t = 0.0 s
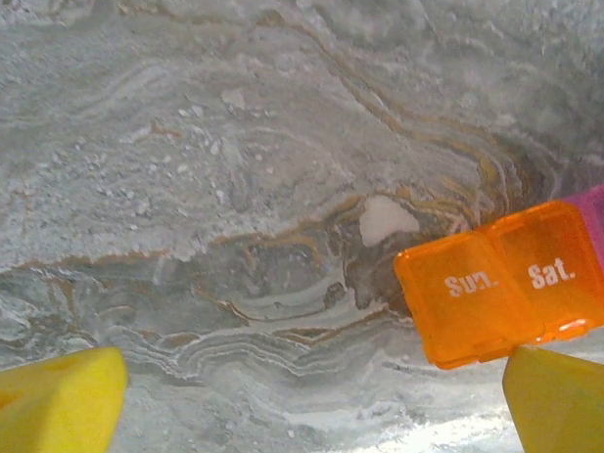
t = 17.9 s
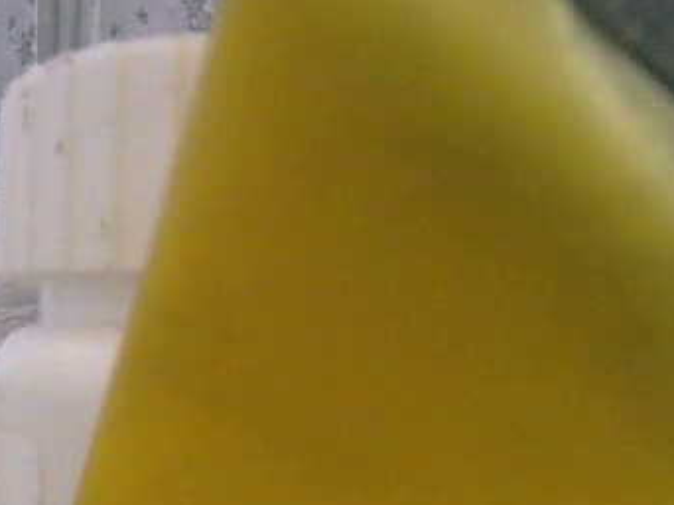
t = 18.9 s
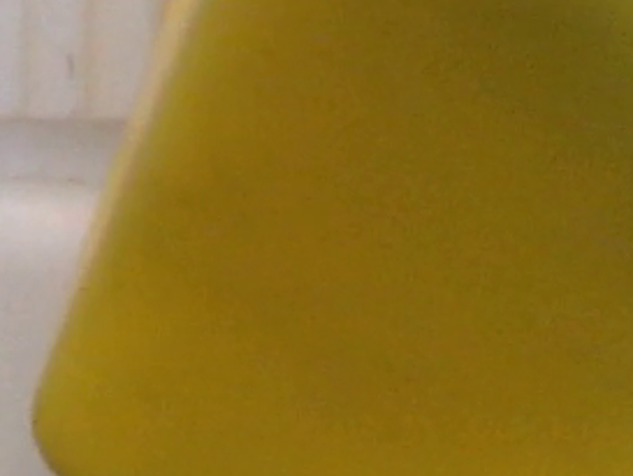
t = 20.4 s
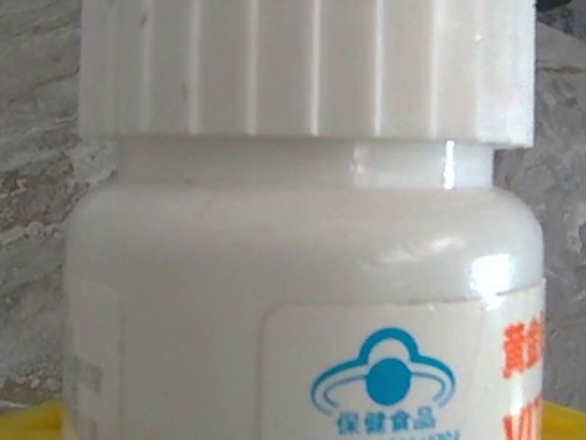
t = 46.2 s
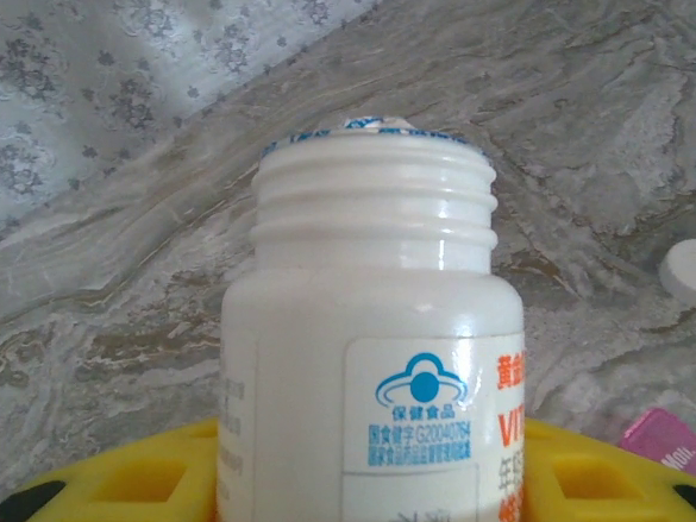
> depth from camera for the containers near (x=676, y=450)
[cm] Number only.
20.5
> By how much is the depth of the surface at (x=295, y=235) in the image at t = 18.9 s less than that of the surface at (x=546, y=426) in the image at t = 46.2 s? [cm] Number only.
4.1
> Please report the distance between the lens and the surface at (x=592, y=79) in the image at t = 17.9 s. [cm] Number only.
3.4
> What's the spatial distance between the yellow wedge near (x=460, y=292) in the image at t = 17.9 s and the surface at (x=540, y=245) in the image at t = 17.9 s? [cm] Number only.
0.4
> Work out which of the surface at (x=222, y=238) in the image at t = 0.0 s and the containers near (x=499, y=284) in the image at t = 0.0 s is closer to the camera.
containers near (x=499, y=284) in the image at t = 0.0 s
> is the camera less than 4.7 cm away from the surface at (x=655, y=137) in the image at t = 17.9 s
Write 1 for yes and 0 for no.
1
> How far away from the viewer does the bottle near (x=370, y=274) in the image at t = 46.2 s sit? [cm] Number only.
5.3
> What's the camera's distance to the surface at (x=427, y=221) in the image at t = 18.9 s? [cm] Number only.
3.7
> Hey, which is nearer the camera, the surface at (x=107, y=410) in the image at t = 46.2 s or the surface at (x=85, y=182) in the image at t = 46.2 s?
surface at (x=107, y=410) in the image at t = 46.2 s
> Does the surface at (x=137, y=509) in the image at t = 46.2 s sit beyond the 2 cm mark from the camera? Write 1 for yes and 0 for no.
1
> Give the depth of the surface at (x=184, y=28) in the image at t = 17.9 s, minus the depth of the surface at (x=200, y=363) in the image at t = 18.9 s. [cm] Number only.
64.7
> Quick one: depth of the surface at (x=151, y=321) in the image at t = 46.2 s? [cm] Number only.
32.5
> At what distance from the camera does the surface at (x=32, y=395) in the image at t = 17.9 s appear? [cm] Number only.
5.4
